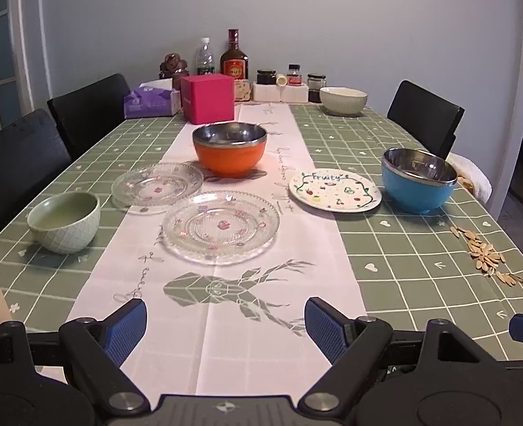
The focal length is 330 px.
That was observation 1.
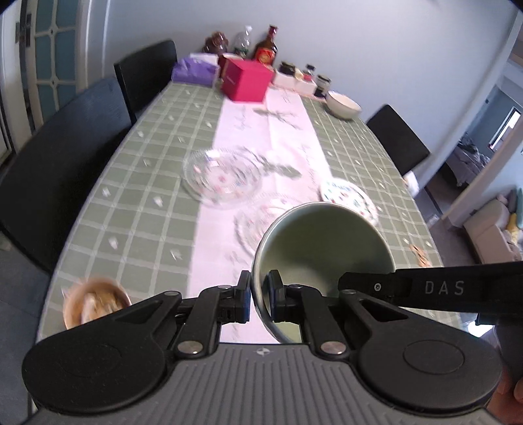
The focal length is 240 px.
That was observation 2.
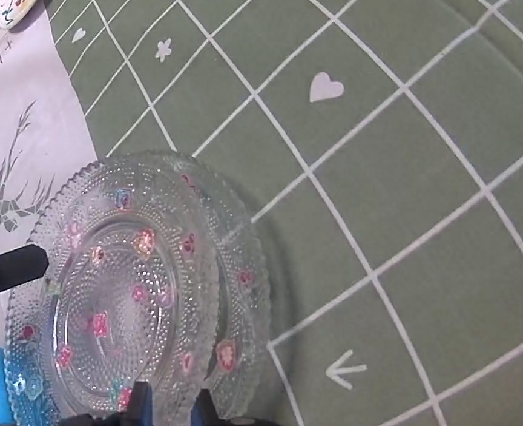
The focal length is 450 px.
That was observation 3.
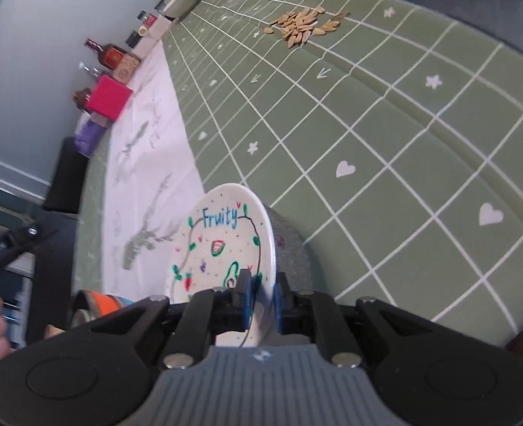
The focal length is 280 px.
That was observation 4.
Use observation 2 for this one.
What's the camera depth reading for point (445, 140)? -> 1225 mm.
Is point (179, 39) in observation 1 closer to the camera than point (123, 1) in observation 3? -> No.
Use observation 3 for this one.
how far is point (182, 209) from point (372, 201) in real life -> 72 mm.
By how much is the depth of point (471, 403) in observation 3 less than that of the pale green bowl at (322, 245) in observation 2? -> 47 mm.
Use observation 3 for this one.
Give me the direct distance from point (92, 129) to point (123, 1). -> 96 mm.
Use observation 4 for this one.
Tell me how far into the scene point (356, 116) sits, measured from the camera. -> 205 mm.
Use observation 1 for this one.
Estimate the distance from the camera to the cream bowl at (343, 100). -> 921 mm.
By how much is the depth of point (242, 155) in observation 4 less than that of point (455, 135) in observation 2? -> 879 mm.
